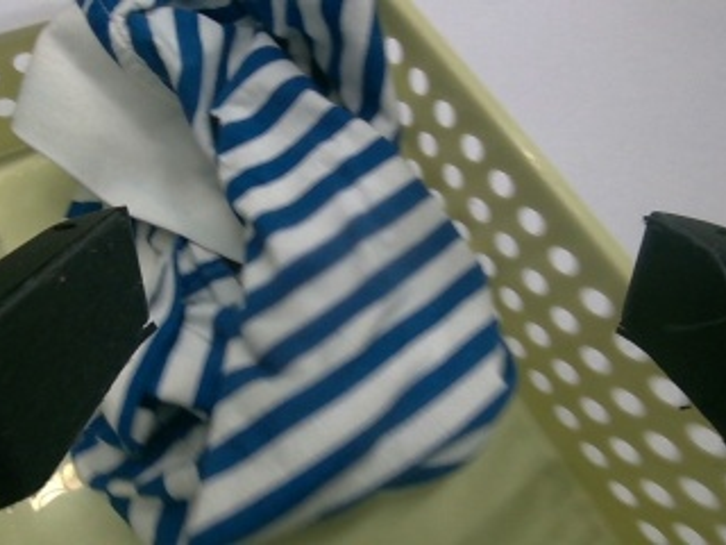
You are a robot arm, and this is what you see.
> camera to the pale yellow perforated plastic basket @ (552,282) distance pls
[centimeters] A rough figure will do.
16 cm
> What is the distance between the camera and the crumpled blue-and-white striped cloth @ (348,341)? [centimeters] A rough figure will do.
14 cm
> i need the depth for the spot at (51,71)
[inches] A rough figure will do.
6 in
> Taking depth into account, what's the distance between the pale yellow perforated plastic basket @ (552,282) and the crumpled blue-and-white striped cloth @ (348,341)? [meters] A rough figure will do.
0.07 m
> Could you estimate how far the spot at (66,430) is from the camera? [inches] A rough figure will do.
3 in
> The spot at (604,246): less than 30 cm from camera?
Yes
